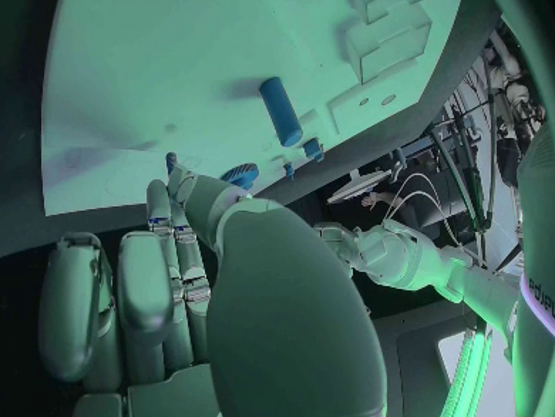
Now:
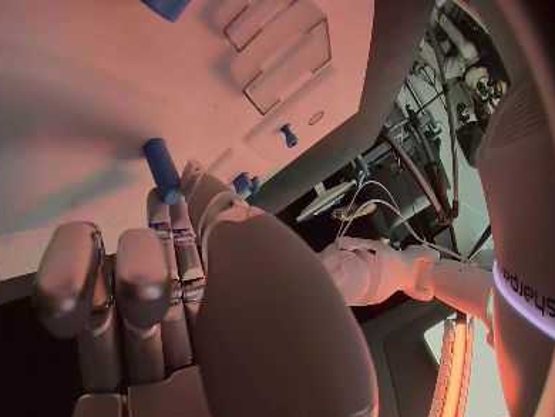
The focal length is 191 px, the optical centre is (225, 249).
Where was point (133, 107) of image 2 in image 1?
[263, 38]
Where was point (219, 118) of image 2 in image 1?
[320, 78]
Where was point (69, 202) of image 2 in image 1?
[158, 126]
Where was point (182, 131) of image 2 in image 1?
[289, 80]
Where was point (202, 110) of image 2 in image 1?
[312, 65]
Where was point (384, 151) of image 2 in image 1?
[425, 146]
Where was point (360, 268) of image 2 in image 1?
[401, 250]
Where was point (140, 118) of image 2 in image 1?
[264, 53]
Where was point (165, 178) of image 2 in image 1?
[289, 117]
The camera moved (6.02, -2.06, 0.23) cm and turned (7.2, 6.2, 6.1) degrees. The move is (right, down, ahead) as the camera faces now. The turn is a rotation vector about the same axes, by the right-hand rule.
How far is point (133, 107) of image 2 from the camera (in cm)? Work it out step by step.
Same point in image 1: (263, 38)
Lens distortion: too large to triangulate
Depth ≈ 9.9 cm
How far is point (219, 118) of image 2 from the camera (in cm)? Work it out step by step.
Same point in image 1: (320, 78)
Lens distortion: too large to triangulate
Depth ≈ 14.8 cm
